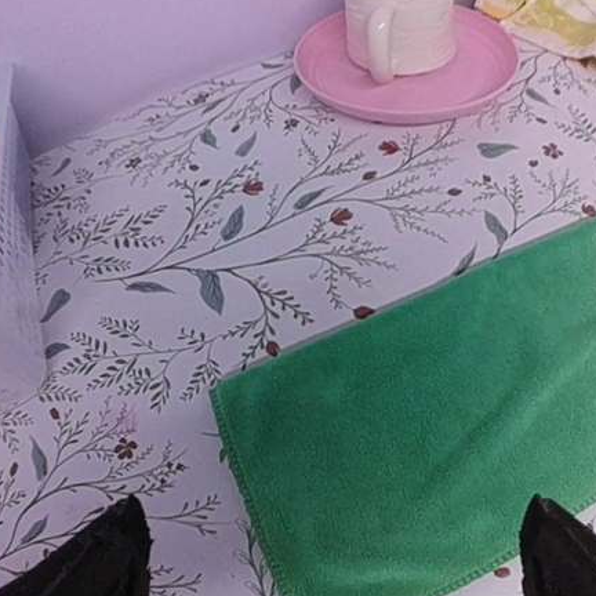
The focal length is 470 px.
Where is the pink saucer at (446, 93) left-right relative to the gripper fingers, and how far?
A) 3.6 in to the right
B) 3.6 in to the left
A)
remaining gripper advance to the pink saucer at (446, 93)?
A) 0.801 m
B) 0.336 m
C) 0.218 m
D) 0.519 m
B)
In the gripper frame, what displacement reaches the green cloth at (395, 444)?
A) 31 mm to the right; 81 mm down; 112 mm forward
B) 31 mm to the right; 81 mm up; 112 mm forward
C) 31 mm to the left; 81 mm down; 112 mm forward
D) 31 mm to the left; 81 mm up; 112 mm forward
A)
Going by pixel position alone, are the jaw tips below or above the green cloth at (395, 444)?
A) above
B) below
B)
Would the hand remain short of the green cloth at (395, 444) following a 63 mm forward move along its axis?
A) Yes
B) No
A)
